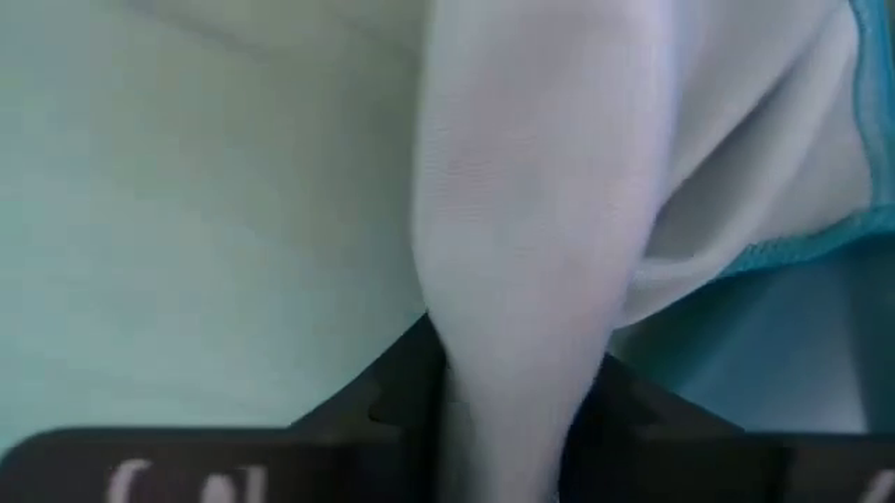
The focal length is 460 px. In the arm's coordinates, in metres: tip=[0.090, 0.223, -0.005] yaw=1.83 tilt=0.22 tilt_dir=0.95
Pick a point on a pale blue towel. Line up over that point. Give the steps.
Pale blue towel: pixel (532, 210)
Spot straight below the gripper: (492, 330)
Gap right in the picture ≈ 0.001 m
Gap up in the picture ≈ 0.039 m
Picture right, in the arm's axes = (cos(yaw), sin(yaw)) = (cos(1.83), sin(1.83)) = (-0.256, 0.967)
Picture up, in the arm's axes = (-sin(yaw), cos(yaw)) = (-0.967, -0.256)
Move = gap right × picture right + gap up × picture up = 0.001 × (-0.256, 0.967) + 0.039 × (-0.967, -0.256) = (-0.038, -0.009) m
Goal = tip + move = (0.090, 0.223) + (-0.038, -0.009) = (0.052, 0.214) m
Distance to move = √((-0.038)² + (-0.009)²) = 0.039 m
Lined up before the move (within 0.02 m)? 0.039 ≥ 0.02, so no
